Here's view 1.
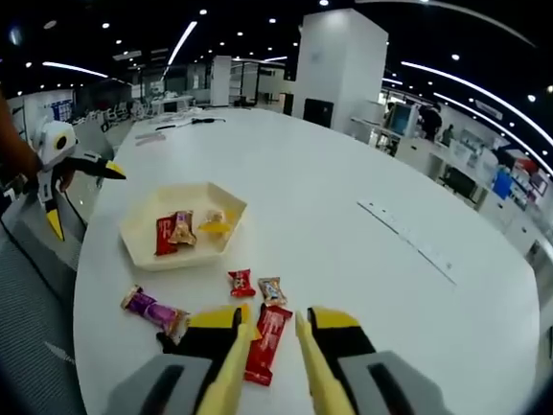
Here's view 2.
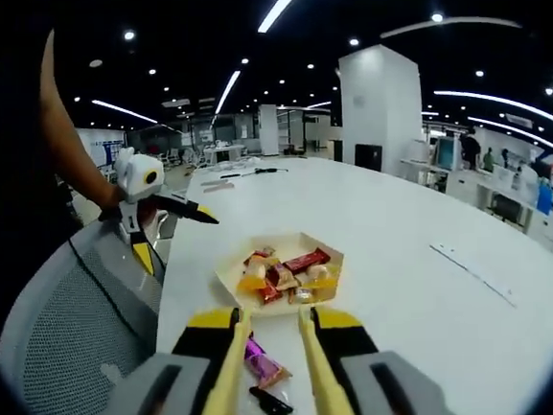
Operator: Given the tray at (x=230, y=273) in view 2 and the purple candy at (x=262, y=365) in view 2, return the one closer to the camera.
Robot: the purple candy
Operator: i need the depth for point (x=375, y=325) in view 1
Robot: approximately 0.6 ft
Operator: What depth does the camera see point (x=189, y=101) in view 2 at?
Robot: approximately 17.6 ft
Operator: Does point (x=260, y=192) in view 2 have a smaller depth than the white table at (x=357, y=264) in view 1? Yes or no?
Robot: no
